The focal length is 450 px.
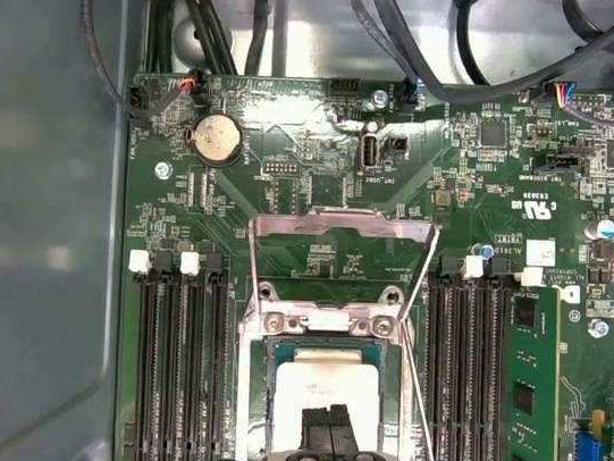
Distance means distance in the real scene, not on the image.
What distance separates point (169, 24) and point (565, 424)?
260mm

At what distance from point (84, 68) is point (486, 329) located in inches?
7.47

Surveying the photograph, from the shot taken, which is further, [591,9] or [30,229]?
[591,9]

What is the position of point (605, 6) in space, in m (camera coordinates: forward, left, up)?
(0.226, -0.148, 0.111)

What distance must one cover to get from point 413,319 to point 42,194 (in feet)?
0.49

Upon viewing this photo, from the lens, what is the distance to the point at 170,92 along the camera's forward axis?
18.2 cm

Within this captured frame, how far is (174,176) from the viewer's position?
0.20 meters

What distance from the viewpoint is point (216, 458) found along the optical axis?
0.618ft

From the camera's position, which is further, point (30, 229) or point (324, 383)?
point (324, 383)

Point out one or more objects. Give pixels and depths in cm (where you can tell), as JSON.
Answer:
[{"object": "cpu cover", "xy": [343, 225]}, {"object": "round coin battery", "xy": [216, 139], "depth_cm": 19.3}, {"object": "motherboard", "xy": [304, 160], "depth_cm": 20.0}]

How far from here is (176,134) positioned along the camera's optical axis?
0.20 m

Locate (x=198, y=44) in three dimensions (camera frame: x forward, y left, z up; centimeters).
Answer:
(21.7, 5.2, 8.9)

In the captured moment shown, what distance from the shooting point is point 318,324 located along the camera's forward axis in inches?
7.47

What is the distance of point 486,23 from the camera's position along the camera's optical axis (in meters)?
0.22

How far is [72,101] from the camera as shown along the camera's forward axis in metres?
0.15

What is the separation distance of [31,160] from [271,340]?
11.1cm

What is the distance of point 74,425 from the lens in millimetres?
159

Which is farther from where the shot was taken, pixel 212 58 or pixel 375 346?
pixel 212 58
